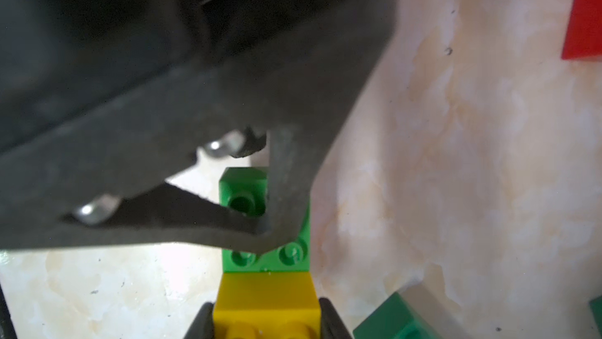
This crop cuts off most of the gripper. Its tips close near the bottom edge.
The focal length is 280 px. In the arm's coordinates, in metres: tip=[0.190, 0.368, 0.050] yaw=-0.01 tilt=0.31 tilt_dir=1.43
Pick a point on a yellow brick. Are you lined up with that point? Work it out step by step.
Yellow brick: at (267, 314)
Going straight down, the gripper lands at: (271, 319)
Error right in the picture ≈ -0.002 m
Error up in the picture ≈ 0.011 m
Picture right, in the arm's axes = (cos(yaw), sin(yaw)) = (cos(-0.01), sin(-0.01)) = (1.000, -0.010)
Picture up, in the arm's axes = (-sin(yaw), cos(yaw)) = (0.010, 1.000)
Move = error right * picture right + error up * picture up = -0.002 * (1.000, -0.010) + 0.011 * (0.010, 1.000) = (-0.002, 0.011) m
Target = tip + move = (0.190, 0.368) + (-0.002, 0.011) = (0.188, 0.379) m
Length of the move = sqrt((-0.002)^2 + 0.011^2) = 0.011 m
Lined up (within 0.02 m)? 0.011 < 0.02, so yes
